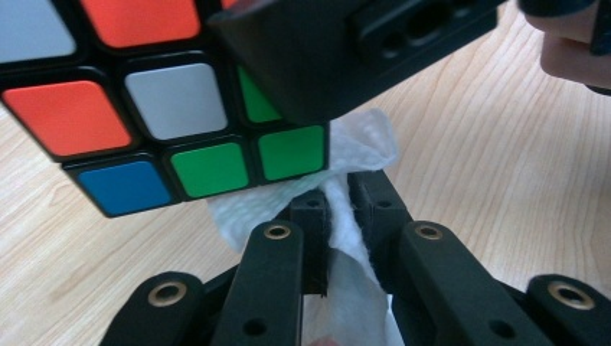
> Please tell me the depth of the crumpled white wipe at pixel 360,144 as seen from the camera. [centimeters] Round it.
11 centimeters
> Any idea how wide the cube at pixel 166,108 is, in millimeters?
12 millimeters
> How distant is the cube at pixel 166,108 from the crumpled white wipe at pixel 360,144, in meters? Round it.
0.08 meters
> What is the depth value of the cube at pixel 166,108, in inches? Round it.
2 inches
